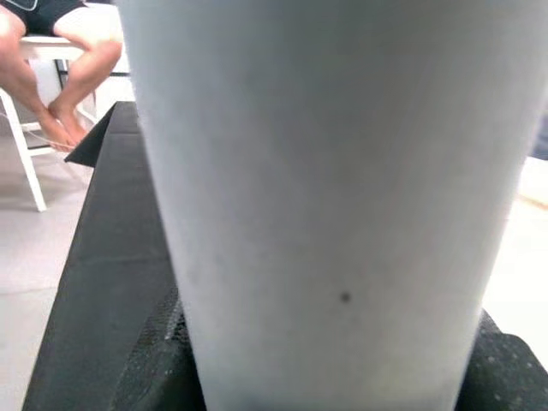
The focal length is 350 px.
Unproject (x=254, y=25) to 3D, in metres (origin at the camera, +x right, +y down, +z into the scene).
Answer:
(-0.002, -0.021, 0.041)

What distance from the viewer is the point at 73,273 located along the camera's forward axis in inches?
11.24

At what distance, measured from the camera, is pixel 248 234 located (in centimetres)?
5.2

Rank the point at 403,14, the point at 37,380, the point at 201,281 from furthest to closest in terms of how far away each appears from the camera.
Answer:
the point at 37,380 → the point at 201,281 → the point at 403,14

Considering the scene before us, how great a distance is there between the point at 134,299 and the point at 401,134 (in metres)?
0.271

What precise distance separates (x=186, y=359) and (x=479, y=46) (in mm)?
64

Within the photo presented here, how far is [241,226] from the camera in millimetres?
52

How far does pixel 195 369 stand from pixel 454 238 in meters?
0.049

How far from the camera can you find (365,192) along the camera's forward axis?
0.046 m

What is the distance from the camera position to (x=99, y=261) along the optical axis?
0.299 m

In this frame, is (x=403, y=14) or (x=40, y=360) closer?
(x=403, y=14)

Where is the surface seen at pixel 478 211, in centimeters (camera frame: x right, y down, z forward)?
(2.9, 0.2, 4.9)

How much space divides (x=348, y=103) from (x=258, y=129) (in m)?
0.012

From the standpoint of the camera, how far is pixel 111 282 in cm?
28.0

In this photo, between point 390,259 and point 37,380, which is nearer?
point 390,259

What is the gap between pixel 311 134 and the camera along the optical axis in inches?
1.74

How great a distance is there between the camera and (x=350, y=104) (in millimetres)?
42
